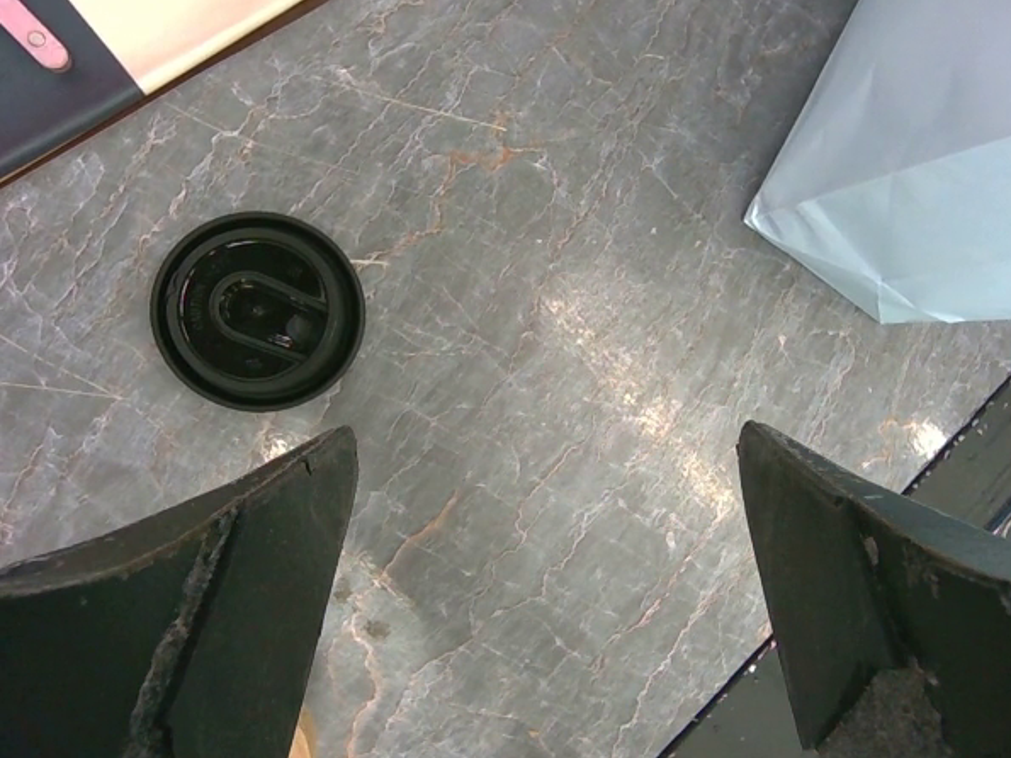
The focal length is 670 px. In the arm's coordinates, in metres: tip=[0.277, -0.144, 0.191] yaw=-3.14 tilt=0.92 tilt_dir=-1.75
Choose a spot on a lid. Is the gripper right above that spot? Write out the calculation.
Lid: at (259, 311)
Going straight down, the gripper lands at: (463, 403)
Error right in the picture ≈ -0.090 m
Error up in the picture ≈ 0.041 m
Picture right, in the arm's axes = (cos(yaw), sin(yaw)) = (cos(-3.14), sin(-3.14)) = (-1.000, -0.002)
Picture up, in the arm's axes = (-sin(yaw), cos(yaw)) = (0.002, -1.000)
Move = error right * picture right + error up * picture up = -0.090 * (-1.000, -0.002) + 0.041 * (0.002, -1.000) = (0.090, -0.041) m
New position = tip + move = (0.277, -0.144) + (0.090, -0.041) = (0.367, -0.185) m
Distance to move = sqrt(0.090^2 + (-0.041)^2) = 0.099 m
Lined up (within 0.02 m)? 0.099 >= 0.02, so no
